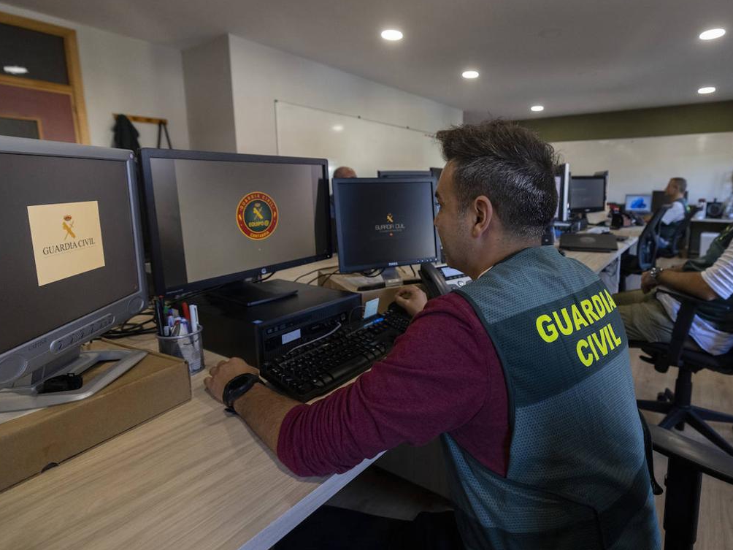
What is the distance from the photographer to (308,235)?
1520 mm

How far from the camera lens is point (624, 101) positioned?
22.6ft

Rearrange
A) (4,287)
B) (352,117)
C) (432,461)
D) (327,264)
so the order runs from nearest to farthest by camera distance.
(4,287) < (432,461) < (327,264) < (352,117)

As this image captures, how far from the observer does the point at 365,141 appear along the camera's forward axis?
5736 millimetres

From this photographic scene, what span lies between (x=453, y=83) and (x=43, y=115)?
4.46m

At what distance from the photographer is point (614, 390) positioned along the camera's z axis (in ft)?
2.39

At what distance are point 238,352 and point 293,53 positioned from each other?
13.9ft

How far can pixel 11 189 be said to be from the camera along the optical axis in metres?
0.72

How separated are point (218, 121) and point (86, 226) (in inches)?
150

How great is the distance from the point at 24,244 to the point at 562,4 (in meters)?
3.75

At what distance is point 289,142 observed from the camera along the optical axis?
4.69 m

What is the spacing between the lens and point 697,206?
272 inches

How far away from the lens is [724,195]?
7144 mm

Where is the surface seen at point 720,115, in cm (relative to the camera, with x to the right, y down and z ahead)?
(591, -266, 697)

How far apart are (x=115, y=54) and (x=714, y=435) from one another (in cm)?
517

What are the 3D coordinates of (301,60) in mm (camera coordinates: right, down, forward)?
(-683, -2284, 4717)

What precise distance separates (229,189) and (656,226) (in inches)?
166

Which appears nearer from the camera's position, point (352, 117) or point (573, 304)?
point (573, 304)

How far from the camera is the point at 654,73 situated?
201 inches

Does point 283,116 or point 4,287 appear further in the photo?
point 283,116

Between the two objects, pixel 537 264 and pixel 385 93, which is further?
pixel 385 93

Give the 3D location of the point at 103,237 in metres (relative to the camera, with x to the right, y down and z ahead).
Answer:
(-0.55, -0.08, 0.95)

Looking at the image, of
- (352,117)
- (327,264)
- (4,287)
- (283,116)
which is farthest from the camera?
(352,117)
